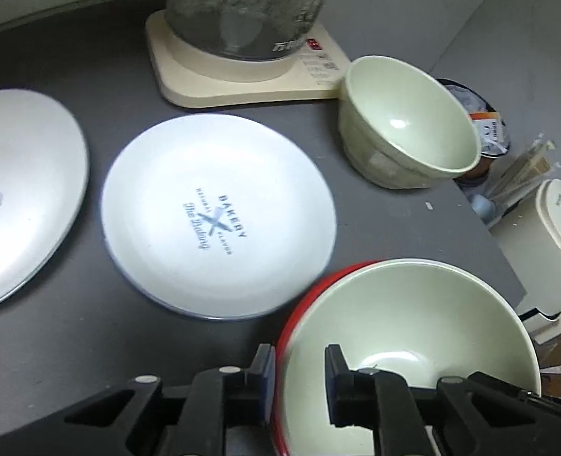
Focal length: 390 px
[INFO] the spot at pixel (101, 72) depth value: 13.3 inches
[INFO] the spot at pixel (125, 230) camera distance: 9.7 inches
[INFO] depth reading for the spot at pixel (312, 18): 12.3 inches
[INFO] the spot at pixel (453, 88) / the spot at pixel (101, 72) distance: 27.9 inches
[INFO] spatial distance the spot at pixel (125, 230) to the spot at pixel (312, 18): 9.6 inches
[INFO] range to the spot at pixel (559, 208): 19.4 inches
